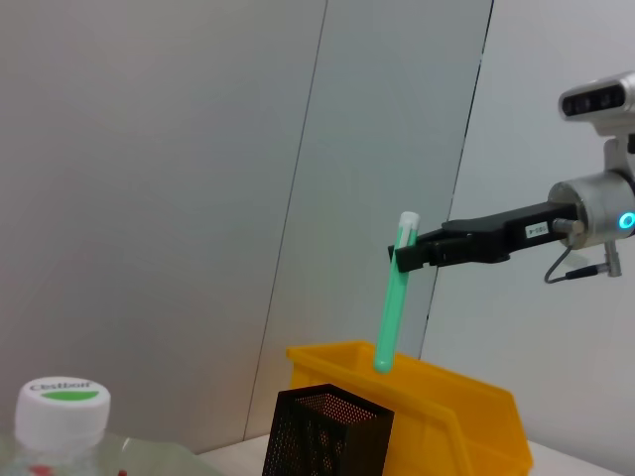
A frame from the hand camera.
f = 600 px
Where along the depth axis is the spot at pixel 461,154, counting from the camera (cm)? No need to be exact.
98 centimeters

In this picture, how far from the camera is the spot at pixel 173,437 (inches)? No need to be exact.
23 inches

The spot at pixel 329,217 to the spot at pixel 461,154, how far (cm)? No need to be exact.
36 centimeters

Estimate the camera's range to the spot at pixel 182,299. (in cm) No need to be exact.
55 centimeters

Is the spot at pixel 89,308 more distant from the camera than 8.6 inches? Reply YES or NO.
YES

